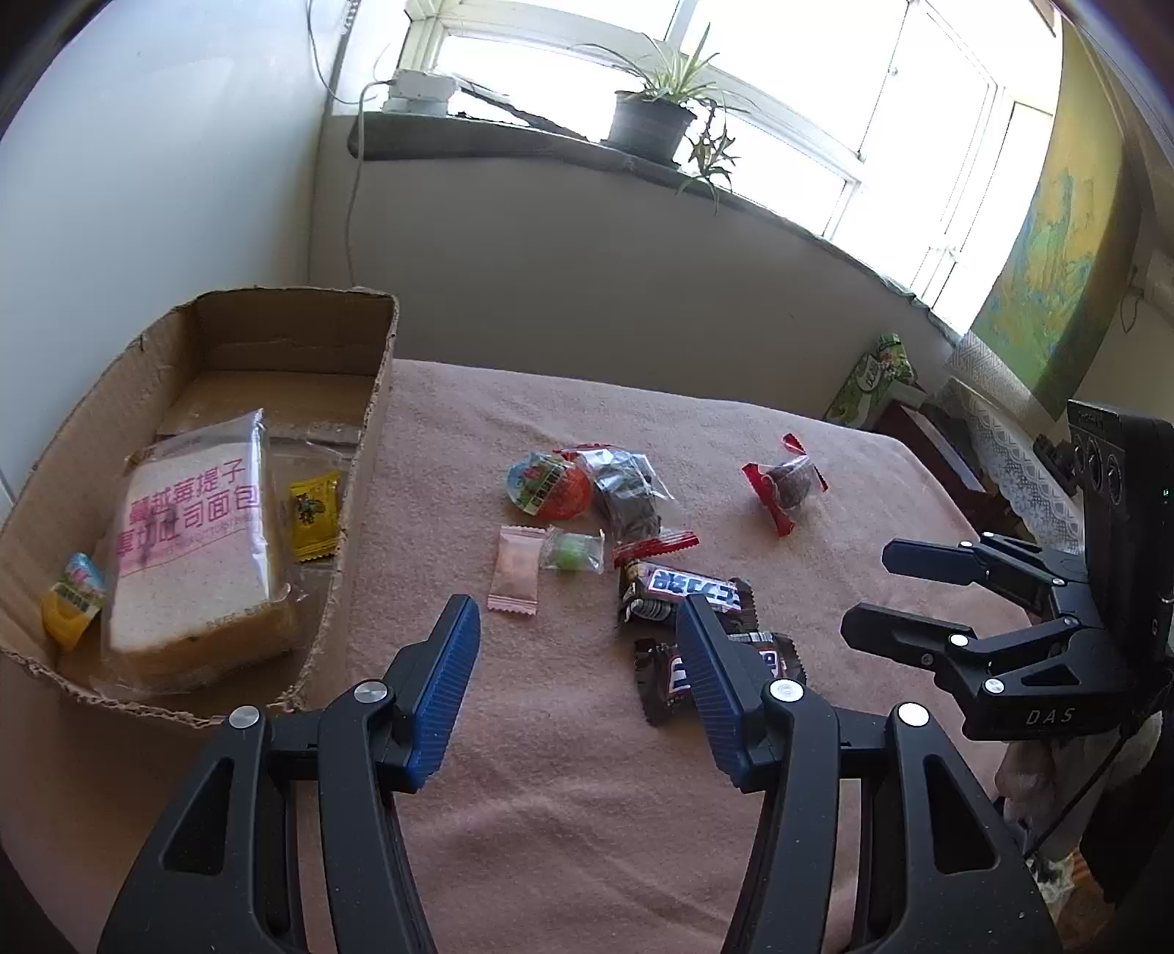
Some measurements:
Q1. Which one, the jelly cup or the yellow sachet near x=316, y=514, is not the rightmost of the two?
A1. The yellow sachet.

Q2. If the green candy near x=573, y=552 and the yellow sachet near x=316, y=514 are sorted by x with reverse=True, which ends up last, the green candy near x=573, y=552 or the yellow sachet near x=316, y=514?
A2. The yellow sachet.

